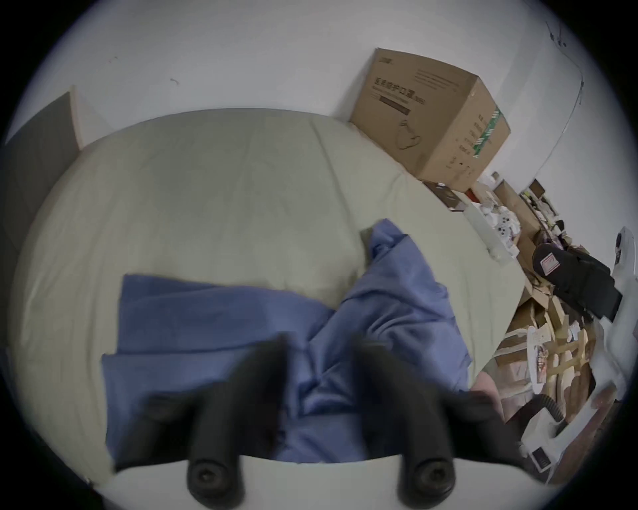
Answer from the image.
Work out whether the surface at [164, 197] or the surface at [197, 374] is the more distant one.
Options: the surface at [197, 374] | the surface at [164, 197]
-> the surface at [164, 197]
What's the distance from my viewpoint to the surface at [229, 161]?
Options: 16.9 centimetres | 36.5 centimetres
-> 36.5 centimetres
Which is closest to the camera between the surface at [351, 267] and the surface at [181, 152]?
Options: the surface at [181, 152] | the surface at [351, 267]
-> the surface at [351, 267]
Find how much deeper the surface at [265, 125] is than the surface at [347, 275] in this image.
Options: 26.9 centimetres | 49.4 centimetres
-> 26.9 centimetres
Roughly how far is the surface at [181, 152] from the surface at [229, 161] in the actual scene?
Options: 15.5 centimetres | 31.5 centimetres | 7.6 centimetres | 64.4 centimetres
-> 15.5 centimetres
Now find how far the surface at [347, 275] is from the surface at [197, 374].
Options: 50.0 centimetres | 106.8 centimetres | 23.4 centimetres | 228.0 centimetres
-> 23.4 centimetres
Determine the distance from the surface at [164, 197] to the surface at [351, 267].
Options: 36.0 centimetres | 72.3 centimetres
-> 36.0 centimetres
